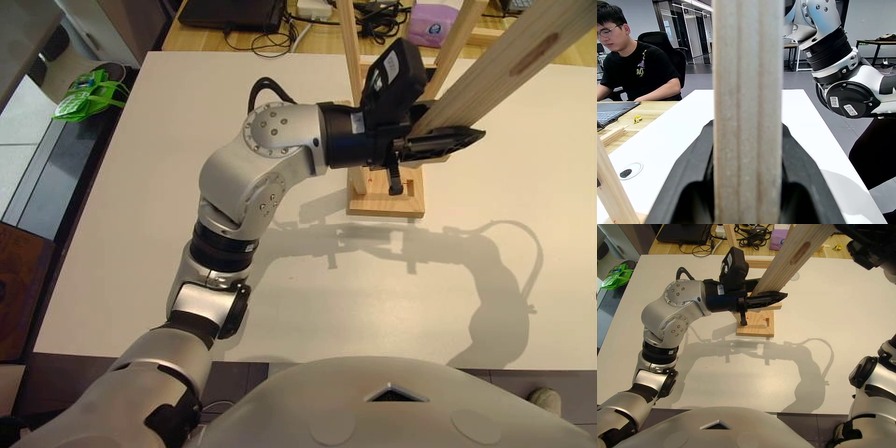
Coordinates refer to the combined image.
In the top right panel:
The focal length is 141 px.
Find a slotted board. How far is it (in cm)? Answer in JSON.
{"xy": [748, 116], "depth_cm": 5.2}
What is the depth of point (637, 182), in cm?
35.5
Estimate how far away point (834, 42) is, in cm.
22.1
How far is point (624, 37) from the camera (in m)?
0.835
